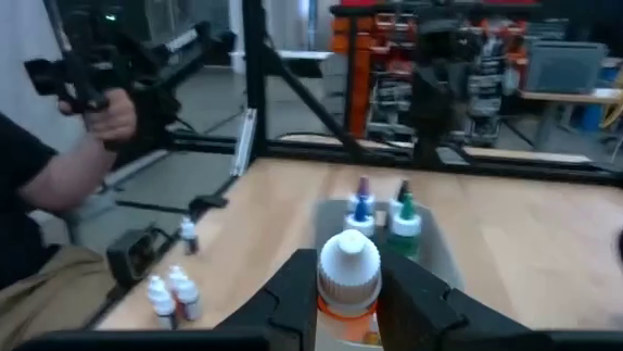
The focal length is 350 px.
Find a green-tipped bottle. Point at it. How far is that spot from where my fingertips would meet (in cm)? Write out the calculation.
Where the fingertips would meet: at (344, 256), depth: about 10.9 cm
Green-tipped bottle: at (403, 240), depth: about 35.0 cm
Forward = object depth - fingertip depth = 35.0 - 10.9 = 24.1 cm
Right of the fingertips: about 8.2 cm
Down from the fingertips: about 2.5 cm
Distance = sqrt(forward^2 + right^2 + down^2) = sqrt(24.1^2 + 8.2^2 + 2.5^2) = 25.6 cm
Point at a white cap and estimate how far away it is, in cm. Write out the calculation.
Position in the image: (350, 255)
Opposite edges: (318, 272), (380, 272)
Span in the image = 380 - 318 = 62 px
True span: about 1.5 cm
Depth = focal length * true span / span in the image = 350 * 1.5 / 62 = 8.5 cm
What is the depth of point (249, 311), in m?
0.065
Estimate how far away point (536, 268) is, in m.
0.437
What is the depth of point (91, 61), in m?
0.569
